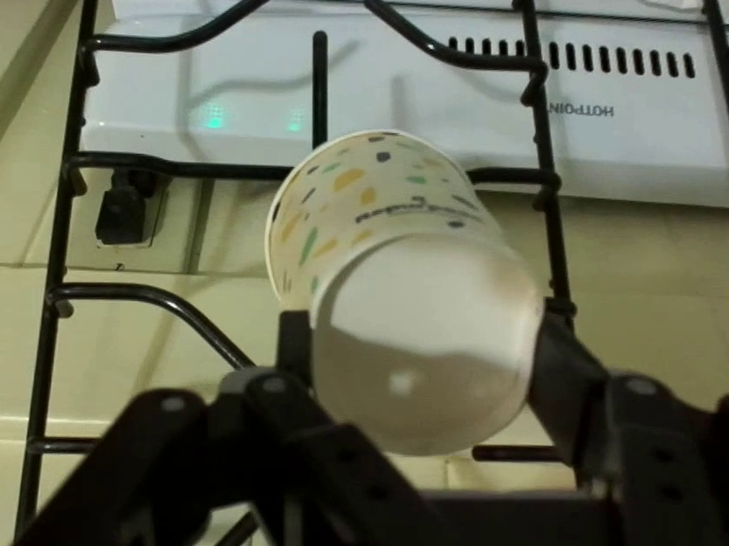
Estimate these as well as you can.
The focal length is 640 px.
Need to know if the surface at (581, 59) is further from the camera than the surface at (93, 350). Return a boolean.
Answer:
True
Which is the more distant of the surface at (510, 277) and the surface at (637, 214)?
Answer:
Of the surface at (510, 277) and the surface at (637, 214), the one farther from the camera is the surface at (637, 214).
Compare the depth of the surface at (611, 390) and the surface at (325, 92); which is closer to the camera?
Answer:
For the surface at (611, 390) versus the surface at (325, 92), closer to the camera is the surface at (611, 390).
